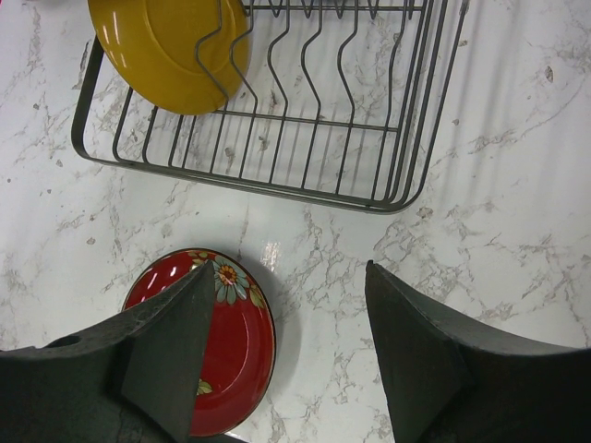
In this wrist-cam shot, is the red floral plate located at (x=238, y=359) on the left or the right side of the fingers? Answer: left
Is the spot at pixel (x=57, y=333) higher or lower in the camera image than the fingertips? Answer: lower
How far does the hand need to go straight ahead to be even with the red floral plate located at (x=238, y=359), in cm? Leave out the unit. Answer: 3.1
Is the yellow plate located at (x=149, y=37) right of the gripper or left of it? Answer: left
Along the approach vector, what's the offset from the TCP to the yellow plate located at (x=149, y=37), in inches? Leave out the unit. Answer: 8.0
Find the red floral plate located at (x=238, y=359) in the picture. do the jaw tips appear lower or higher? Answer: higher
